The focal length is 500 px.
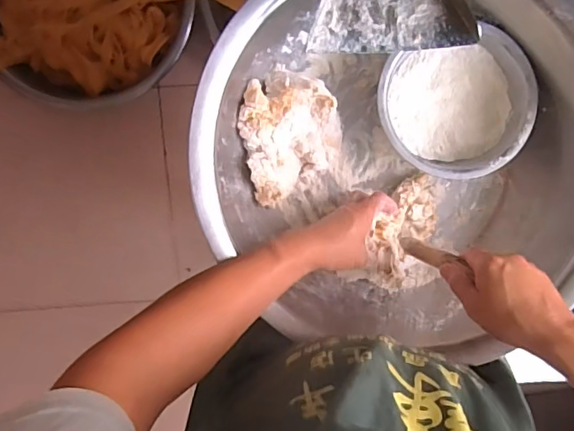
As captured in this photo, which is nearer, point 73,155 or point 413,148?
point 413,148

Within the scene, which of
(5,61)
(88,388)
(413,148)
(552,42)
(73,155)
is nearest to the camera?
(88,388)

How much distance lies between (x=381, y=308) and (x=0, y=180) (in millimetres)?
1247

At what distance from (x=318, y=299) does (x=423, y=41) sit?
0.313m

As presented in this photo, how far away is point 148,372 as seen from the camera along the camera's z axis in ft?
1.244

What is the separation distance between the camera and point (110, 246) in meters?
1.562

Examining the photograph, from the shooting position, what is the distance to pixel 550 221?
1.953 feet

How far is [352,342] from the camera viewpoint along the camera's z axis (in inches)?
17.75

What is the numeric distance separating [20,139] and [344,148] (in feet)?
3.535

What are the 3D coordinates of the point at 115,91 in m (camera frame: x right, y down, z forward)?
(-0.430, -0.312, 1.277)

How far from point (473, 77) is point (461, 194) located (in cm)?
15.6

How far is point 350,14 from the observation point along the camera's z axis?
0.488 m

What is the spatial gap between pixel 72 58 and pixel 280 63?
30.45 inches

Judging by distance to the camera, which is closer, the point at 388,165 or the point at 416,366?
the point at 416,366

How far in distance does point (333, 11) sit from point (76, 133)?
3.556 feet

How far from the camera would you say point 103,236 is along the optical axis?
1541mm

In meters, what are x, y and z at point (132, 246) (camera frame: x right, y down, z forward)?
(-0.460, 0.091, 1.546)

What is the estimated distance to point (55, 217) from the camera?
1.528 meters

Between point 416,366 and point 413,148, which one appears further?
point 413,148

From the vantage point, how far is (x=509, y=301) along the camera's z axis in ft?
1.470

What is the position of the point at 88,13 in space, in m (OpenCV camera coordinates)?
(-0.443, -0.454, 1.135)

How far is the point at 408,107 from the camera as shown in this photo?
642 millimetres

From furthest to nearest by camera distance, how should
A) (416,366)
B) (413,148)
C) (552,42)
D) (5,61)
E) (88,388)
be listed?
1. (5,61)
2. (413,148)
3. (552,42)
4. (416,366)
5. (88,388)
